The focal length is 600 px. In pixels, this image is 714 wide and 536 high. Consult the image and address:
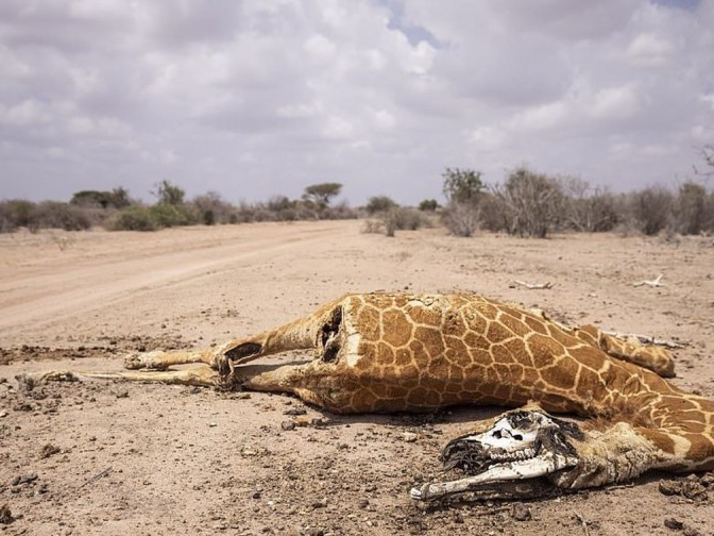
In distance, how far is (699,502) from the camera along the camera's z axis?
3258mm

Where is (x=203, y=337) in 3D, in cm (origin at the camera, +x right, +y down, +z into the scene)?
(-179, 81, 700)

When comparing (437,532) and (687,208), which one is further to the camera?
(687,208)

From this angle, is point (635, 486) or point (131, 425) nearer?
point (635, 486)

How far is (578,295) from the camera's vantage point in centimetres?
927

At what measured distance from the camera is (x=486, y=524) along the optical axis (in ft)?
10.2

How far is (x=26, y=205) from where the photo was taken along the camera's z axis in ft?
92.8

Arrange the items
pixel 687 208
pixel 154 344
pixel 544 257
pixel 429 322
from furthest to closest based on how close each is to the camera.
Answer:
1. pixel 687 208
2. pixel 544 257
3. pixel 154 344
4. pixel 429 322

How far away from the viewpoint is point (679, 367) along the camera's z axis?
5.76 meters

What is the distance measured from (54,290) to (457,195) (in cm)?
2224

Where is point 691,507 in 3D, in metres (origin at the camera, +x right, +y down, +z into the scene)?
(1.83, 1.32, 3.21)

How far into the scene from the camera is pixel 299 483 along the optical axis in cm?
357

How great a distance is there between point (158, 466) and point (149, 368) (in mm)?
1960

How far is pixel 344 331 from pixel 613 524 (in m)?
2.12

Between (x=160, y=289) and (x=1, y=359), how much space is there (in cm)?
402

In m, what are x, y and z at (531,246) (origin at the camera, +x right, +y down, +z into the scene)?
(5.21, -0.65, 17.56)

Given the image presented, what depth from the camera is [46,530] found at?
123 inches

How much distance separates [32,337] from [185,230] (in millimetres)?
21708

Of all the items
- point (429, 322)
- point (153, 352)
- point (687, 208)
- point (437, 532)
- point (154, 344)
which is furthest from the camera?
point (687, 208)

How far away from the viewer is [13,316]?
8.58 metres

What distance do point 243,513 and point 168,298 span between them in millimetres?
6576

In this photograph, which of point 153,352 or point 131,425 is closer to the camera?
point 131,425

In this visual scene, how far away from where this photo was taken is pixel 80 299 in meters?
9.70
